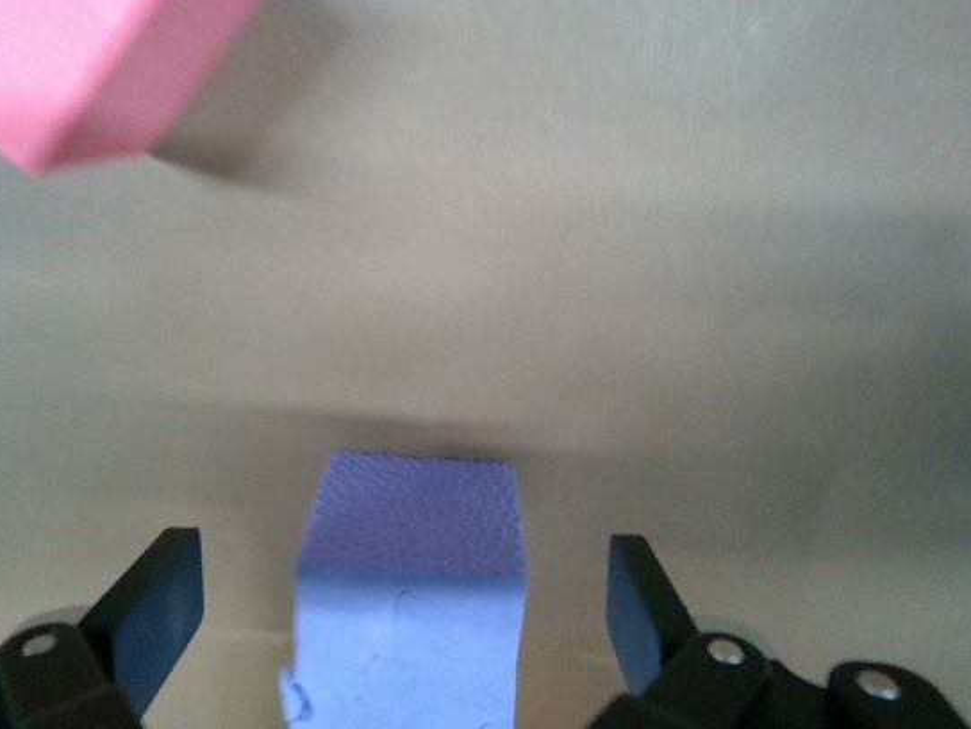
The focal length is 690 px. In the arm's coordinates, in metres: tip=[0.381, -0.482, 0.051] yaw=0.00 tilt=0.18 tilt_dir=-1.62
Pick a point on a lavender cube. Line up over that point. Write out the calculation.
Lavender cube: pixel (409, 586)
Going straight down, the gripper lands at: (410, 531)
Gap right in the image ≈ 0.000 m
Gap up in the image ≈ -0.007 m
Image right, in the arm's axes = (cos(yaw), sin(yaw)) = (cos(0.00), sin(0.00)) = (1.000, 0.000)
Image up, in the arm's axes = (-sin(yaw), cos(yaw)) = (0.000, 1.000)
Move = gap right × image right + gap up × image up = 0.000 × (1.000, 0.000) + (-0.007) × (0.000, 1.000) = (0.000, -0.007) m
Target = tip + move = (0.381, -0.482) + (0.000, -0.007) = (0.381, -0.489) m
Distance to move = √(0.000² + (-0.007)²) = 0.007 m
Lined up before moving (within 0.02 m)? 0.007 < 0.02, so yes
